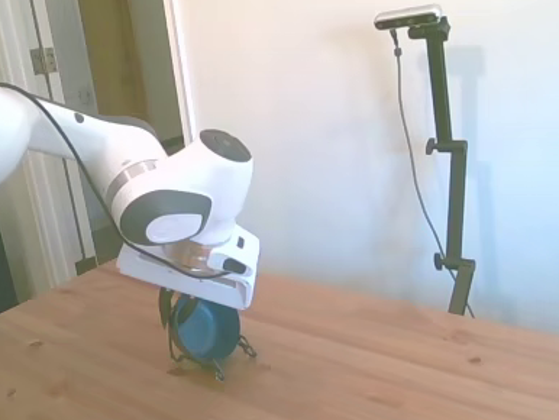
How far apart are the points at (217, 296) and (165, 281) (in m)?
0.077
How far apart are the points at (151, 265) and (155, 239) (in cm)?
14.9
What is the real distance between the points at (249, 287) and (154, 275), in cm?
13.7
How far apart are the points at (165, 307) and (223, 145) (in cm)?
30.0
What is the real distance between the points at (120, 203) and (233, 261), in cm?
18.4
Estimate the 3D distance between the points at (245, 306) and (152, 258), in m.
0.147
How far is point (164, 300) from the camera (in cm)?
83.9
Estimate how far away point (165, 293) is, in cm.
83.0
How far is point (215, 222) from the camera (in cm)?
70.5
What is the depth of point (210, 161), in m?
0.656
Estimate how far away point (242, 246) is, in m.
0.767
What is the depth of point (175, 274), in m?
0.796
